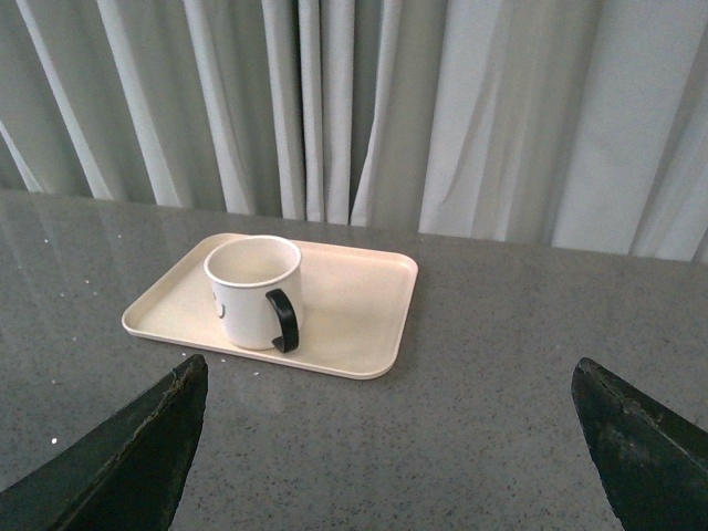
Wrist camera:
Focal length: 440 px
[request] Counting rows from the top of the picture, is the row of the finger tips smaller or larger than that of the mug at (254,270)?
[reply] larger
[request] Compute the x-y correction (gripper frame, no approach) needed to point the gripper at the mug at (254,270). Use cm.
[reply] 11.6 to the left and 16.8 down
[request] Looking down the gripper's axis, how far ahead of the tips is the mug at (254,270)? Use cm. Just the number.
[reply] 33.5
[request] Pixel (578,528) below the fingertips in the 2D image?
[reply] yes
